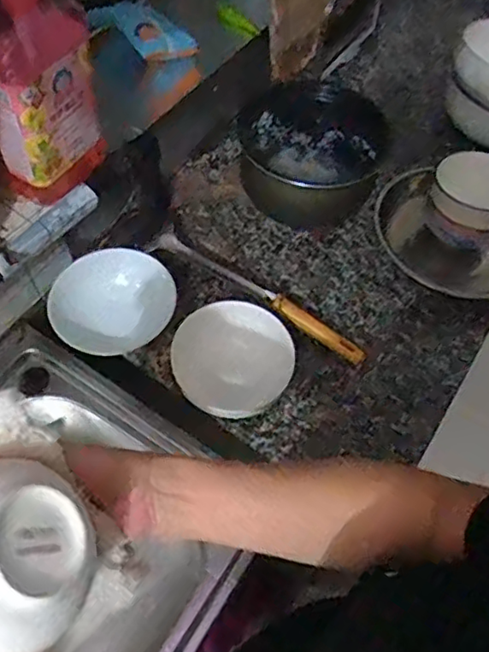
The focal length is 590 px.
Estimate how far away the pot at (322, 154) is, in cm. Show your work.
Endpoints: (238, 141), (391, 141)
True span ≈ 22.6 cm
Span in the image = 391 - 238 = 153 px
Depth = focal length · true span / span in the image = 590 · 22.6 / 153 = 87.2 cm
